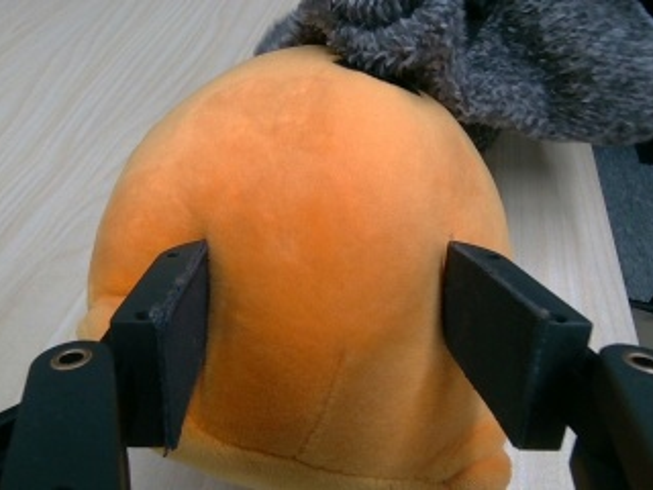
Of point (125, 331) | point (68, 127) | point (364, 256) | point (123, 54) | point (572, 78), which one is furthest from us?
point (123, 54)

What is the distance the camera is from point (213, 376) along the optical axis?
0.295 feet

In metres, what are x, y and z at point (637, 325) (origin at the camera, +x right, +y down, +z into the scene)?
(0.210, 0.055, 0.317)

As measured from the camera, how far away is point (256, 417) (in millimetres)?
88

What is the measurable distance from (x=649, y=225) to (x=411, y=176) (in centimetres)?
126.0

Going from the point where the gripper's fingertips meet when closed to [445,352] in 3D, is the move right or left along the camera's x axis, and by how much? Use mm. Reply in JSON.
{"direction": "right", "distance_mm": 25}

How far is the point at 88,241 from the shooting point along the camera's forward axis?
0.206 meters

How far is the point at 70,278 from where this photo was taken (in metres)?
0.193

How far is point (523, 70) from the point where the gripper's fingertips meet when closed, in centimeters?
12.1

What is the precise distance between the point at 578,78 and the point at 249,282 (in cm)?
15.4

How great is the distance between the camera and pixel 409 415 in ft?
0.286

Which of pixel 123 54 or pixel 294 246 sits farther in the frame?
pixel 123 54

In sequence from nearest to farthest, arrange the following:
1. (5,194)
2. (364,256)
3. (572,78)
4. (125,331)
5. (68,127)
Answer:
(125,331)
(364,256)
(572,78)
(5,194)
(68,127)

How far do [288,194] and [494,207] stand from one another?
55mm

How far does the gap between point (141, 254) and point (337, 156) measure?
0.046 meters

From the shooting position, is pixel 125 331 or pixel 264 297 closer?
pixel 125 331

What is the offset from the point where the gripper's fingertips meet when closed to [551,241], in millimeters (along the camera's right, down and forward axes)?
(103, -9, 99)

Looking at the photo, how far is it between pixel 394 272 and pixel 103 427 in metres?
0.055

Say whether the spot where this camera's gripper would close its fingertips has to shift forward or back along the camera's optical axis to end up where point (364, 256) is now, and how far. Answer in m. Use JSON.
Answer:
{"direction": "back", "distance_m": 0.030}

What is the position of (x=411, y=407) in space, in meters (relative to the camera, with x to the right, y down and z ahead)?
(0.016, 0.031, 0.087)

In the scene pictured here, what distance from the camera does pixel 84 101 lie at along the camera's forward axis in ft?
0.922

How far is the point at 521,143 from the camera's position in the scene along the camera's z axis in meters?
0.256

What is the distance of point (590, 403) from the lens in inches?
2.54

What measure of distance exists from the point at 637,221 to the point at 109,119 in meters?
1.220

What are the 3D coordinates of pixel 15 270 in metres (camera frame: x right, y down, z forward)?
(-0.146, 0.012, 0.195)

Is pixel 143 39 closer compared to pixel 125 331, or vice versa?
pixel 125 331

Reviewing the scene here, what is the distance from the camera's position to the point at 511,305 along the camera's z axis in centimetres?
7.2
